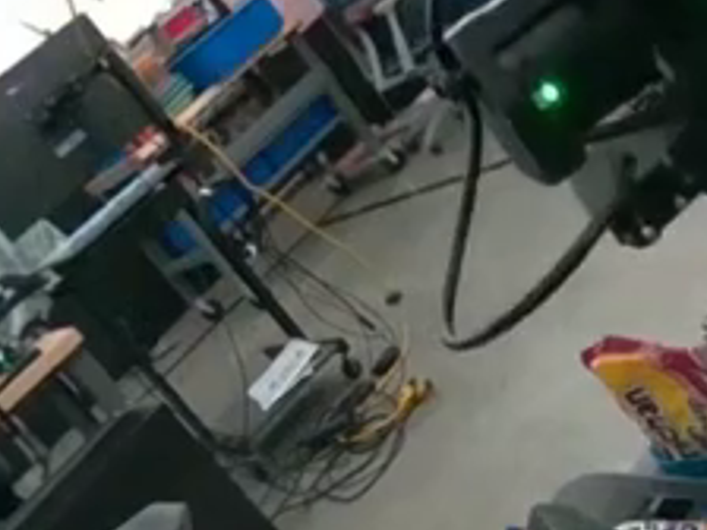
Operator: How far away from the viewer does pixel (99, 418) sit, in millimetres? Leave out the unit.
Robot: 3052
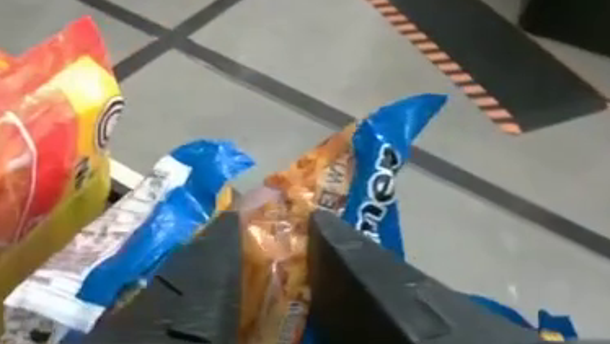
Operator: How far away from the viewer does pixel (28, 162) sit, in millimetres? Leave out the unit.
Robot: 155
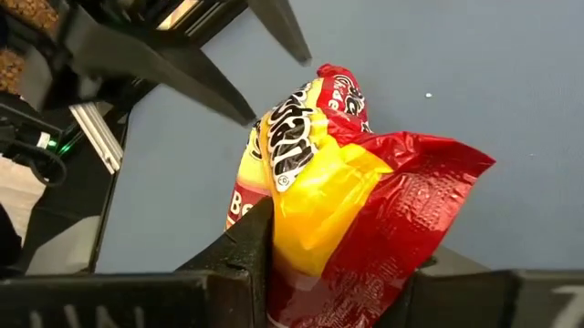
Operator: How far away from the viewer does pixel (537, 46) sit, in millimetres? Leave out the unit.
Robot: 130
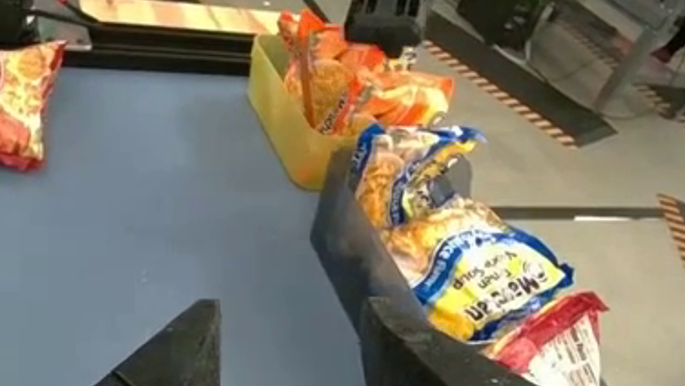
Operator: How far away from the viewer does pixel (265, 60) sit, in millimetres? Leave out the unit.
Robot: 592
